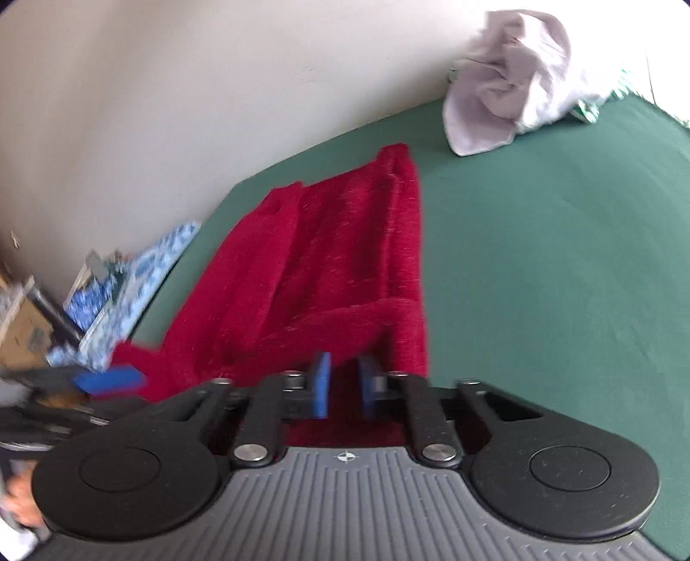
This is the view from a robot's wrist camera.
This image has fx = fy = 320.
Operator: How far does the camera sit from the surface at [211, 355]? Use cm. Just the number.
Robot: 24.1
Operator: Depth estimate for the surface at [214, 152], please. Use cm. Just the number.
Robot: 62.5
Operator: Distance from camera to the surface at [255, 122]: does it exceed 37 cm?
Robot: Yes
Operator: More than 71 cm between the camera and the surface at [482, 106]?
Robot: No
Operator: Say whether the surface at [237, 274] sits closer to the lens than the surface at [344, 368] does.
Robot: No
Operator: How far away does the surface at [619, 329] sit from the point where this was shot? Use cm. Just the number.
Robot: 13.1
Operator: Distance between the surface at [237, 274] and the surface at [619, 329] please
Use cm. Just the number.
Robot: 31.4
